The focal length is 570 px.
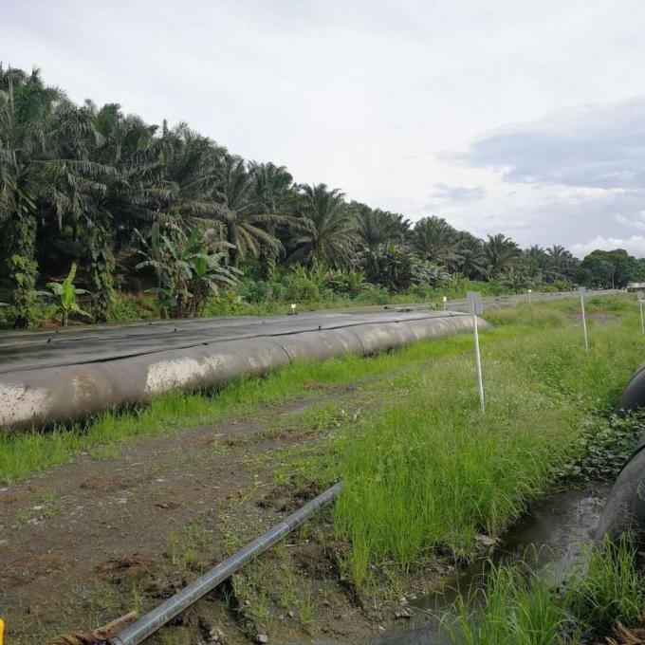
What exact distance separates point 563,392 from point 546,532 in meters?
4.37

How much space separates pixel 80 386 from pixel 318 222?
32.9 meters

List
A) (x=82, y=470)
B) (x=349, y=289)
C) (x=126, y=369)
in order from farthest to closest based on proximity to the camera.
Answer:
(x=349, y=289), (x=126, y=369), (x=82, y=470)

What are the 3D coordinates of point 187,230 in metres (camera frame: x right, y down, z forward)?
(-6.95, -4.76, 29.22)

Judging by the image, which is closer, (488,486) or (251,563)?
(251,563)

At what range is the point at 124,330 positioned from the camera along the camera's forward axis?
16.0 meters

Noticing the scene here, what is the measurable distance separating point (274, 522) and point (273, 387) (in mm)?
4913

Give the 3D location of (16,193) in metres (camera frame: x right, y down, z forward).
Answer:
(-10.71, -4.53, 19.89)

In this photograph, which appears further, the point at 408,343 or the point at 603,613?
the point at 408,343

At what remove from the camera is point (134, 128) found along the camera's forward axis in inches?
995

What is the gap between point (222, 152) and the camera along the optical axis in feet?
113

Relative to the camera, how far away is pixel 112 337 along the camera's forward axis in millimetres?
12898

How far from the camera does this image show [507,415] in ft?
19.4

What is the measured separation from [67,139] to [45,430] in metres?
19.3

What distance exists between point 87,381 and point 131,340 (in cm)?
495

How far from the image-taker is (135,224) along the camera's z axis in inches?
1077

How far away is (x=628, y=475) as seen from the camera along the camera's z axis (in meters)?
3.77

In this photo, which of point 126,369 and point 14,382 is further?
point 126,369

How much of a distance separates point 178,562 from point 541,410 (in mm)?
4296

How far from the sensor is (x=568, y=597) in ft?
9.70

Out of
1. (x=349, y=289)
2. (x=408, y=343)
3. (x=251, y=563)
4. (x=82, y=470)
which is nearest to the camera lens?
(x=251, y=563)

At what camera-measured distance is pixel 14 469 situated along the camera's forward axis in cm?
522

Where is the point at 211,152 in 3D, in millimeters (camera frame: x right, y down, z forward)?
(-5998, -9162, 30562)
